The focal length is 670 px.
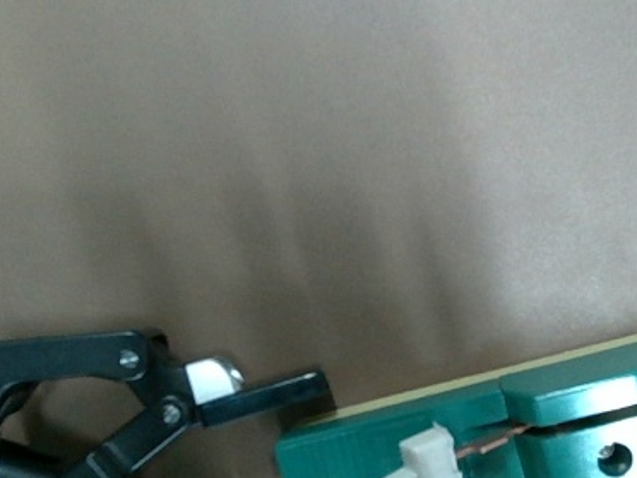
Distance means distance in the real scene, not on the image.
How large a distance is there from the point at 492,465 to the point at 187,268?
4.64 inches

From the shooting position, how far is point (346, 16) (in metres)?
0.22

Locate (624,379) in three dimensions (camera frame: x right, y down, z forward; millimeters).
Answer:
(75, 34, 152)

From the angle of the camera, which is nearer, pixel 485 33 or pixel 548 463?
pixel 548 463

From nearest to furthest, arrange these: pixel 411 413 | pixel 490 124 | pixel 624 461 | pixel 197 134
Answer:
1. pixel 624 461
2. pixel 411 413
3. pixel 490 124
4. pixel 197 134

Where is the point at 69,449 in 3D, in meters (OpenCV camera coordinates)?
(-0.084, 0.072, 0.232)

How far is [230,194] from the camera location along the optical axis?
0.23m

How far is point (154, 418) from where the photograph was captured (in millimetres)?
190

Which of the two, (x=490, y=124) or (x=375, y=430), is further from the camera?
(x=490, y=124)

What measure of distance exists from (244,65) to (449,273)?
0.10 m

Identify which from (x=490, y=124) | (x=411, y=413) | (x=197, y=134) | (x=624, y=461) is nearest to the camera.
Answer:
(x=624, y=461)

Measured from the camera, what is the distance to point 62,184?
9.41 inches

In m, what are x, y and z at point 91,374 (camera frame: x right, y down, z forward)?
(-0.062, 0.038, 0.190)

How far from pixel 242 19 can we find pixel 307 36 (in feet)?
0.07

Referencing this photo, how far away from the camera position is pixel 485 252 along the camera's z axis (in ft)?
0.68

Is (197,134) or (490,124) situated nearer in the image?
(490,124)

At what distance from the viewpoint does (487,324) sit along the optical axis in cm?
20.5

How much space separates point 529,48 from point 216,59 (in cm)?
10.1

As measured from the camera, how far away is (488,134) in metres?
0.21

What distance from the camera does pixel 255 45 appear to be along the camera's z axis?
0.23m

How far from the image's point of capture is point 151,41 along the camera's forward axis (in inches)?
9.25

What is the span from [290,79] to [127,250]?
7.9 cm

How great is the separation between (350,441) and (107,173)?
0.403 ft
